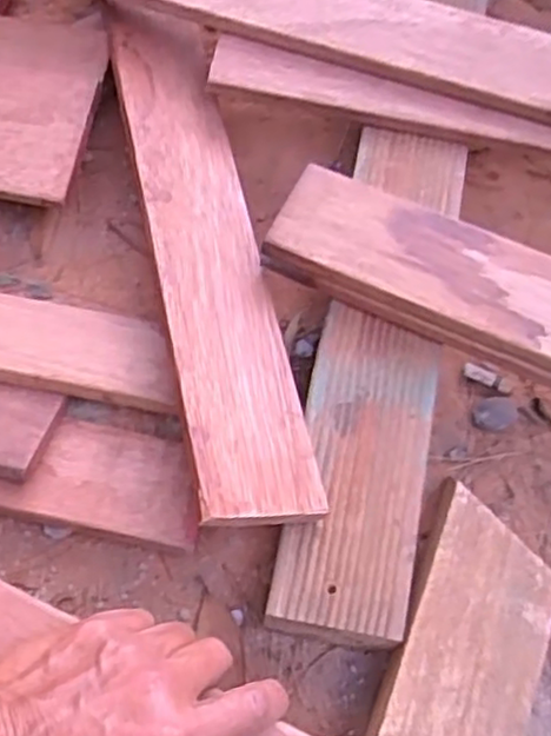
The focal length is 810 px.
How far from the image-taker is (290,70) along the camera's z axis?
1.752 feet

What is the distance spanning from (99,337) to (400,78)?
24.9 centimetres

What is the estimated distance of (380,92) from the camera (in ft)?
1.739

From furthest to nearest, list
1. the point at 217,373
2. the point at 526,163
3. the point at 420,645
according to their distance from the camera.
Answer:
1. the point at 526,163
2. the point at 217,373
3. the point at 420,645

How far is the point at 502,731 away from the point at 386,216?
28.0cm

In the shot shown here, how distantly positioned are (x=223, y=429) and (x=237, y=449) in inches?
0.51

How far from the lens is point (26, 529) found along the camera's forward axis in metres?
0.451

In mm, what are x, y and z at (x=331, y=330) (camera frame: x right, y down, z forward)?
(32, -21, 473)

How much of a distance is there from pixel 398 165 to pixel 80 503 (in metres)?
0.287

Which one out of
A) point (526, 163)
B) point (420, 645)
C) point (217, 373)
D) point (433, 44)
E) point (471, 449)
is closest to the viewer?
point (420, 645)

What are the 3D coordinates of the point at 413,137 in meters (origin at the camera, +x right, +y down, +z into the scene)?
(0.087, -0.145, 0.532)

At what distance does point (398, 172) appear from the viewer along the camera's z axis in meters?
0.525

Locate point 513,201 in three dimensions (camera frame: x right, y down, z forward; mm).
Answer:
(165, -114, 584)

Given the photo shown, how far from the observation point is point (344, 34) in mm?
542

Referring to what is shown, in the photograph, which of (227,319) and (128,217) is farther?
(128,217)

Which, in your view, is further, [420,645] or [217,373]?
[217,373]

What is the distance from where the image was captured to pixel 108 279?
54.0cm

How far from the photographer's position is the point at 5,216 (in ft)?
1.850

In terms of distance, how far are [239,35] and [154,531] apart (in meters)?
0.322

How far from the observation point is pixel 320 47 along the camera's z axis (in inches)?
21.07

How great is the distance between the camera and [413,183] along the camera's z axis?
1.709ft

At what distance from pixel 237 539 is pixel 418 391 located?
132 mm

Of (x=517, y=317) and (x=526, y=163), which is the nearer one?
(x=517, y=317)
